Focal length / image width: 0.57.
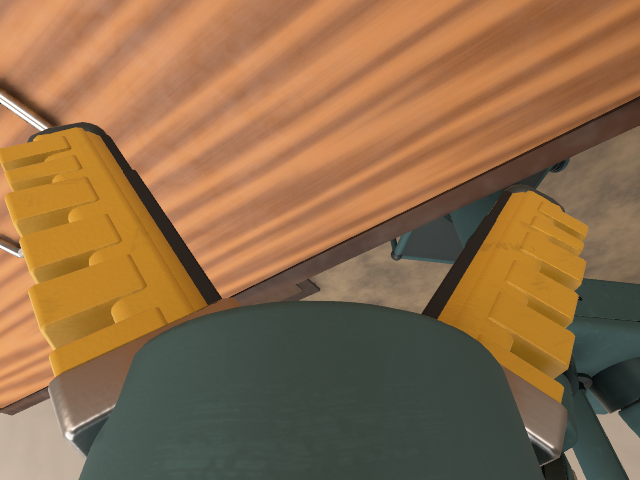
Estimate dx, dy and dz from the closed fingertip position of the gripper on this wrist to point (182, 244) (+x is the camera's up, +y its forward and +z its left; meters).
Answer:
(-0.014, -0.042, 0.026)

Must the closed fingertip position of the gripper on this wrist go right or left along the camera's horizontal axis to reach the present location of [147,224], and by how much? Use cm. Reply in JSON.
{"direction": "left", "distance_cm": 3.3}

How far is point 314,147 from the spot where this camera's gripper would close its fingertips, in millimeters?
387

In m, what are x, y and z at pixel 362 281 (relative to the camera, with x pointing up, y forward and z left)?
(-0.224, 2.014, -0.230)

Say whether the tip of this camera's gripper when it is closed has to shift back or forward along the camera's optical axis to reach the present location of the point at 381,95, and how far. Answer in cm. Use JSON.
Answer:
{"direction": "forward", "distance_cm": 32.3}

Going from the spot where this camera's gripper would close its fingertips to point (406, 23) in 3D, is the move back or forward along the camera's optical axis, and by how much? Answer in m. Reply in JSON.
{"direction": "forward", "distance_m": 0.269}

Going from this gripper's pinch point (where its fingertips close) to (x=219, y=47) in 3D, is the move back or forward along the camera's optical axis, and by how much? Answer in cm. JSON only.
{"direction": "forward", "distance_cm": 28.3}

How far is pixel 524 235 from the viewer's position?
3.70 inches

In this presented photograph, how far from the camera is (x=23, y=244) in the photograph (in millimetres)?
66

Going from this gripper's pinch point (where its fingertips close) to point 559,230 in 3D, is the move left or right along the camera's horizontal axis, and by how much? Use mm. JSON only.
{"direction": "right", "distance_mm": 65}

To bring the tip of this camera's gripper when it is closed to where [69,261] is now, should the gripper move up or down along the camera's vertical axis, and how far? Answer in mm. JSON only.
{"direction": "down", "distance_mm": 17}

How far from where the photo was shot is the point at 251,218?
0.577 meters

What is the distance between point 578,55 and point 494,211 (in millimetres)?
436

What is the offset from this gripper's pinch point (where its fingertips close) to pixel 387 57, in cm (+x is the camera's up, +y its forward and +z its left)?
(18.8, 29.3, -7.7)

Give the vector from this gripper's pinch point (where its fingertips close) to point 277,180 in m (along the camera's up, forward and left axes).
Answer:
(0.071, 0.409, 0.058)

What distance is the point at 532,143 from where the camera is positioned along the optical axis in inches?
19.30

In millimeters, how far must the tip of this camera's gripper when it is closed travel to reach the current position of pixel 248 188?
434

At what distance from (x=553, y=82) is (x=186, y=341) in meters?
0.520

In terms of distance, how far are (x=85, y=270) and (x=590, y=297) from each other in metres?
0.660

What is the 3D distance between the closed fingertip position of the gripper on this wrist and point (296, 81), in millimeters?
354
